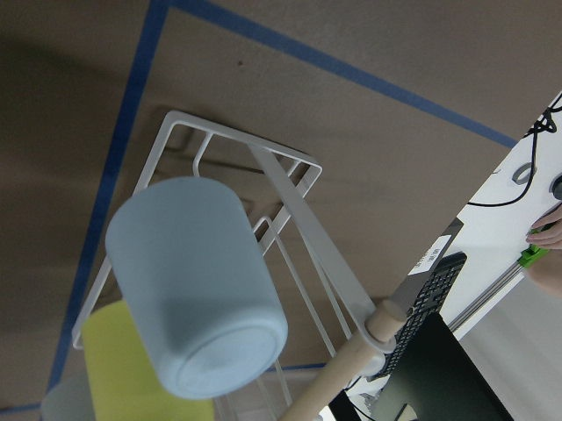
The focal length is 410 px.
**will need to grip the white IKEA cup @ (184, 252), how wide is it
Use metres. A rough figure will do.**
0.06 m

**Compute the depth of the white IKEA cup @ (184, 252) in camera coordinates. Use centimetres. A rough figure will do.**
17 cm

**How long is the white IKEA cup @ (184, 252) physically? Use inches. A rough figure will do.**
4 in

